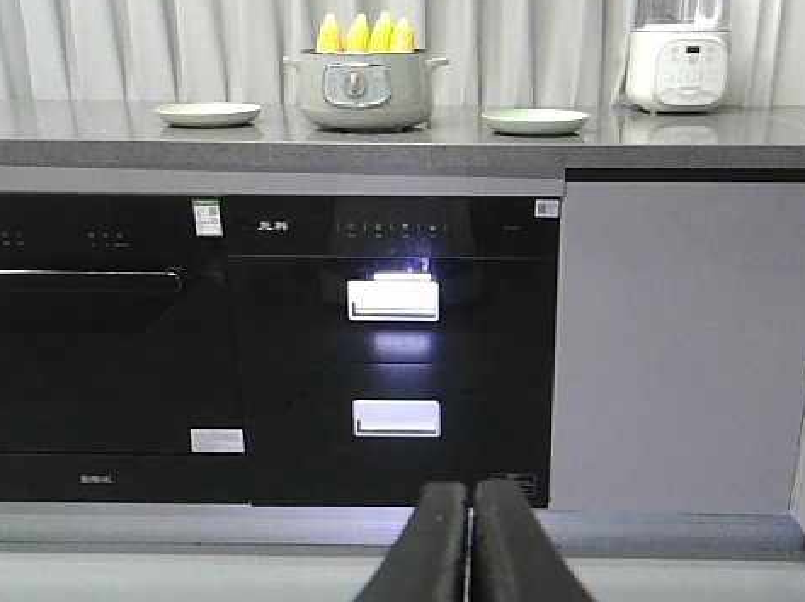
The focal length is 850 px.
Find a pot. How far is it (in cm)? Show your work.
Position in the image: (349, 89)
Edges: (364, 128), (366, 53)
Apparent size = √((366 - 364)² + (128 - 53)²) = 75 px
Actual size ≈ 12.5 cm
Depth = focal length · actual size / apparent size = 850 · 12.5 / 75 = 141.7 cm
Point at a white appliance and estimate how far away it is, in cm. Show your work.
Position in the image: (679, 41)
Edges: (631, 31), (730, 32)
Apparent size = √((730 - 631)² + (32 - 31)²) = 99 px
Actual size ≈ 20.3 cm
Depth = focal length · actual size / apparent size = 850 · 20.3 / 99 = 174.3 cm
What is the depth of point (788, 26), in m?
1.919
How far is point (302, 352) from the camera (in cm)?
156.7
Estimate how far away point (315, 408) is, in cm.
161.1
